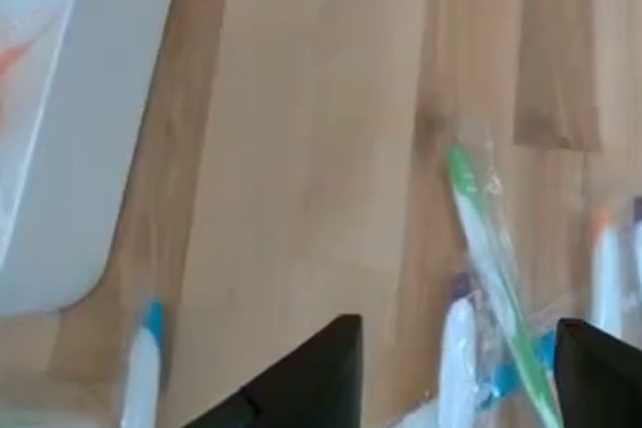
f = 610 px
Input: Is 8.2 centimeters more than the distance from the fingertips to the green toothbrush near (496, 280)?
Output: No
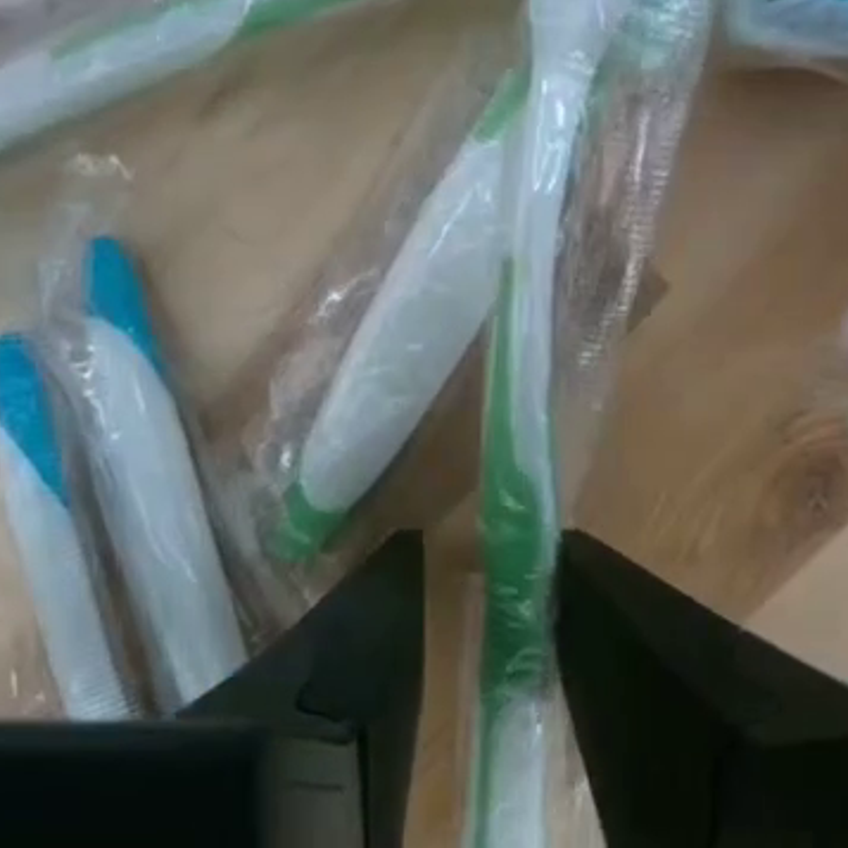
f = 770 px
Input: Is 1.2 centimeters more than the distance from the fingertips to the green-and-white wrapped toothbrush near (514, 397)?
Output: No
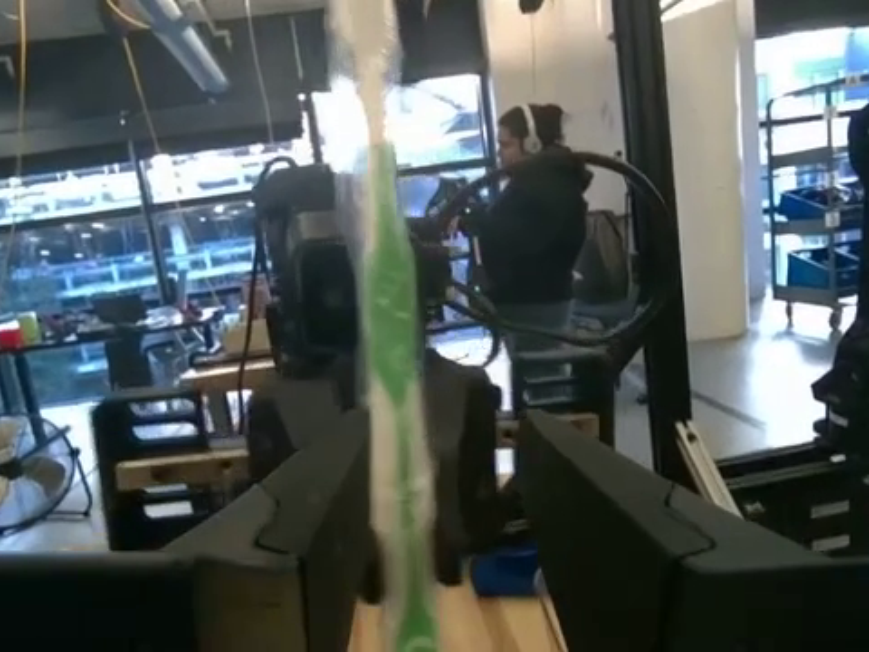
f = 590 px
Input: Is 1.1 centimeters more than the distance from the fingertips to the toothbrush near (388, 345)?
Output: No
